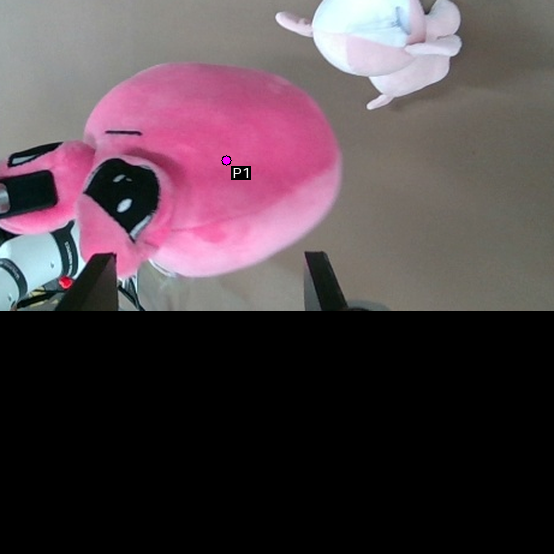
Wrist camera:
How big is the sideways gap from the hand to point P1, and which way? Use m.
Right 0.005 meters
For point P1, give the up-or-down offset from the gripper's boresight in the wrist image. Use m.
Up 0.019 meters
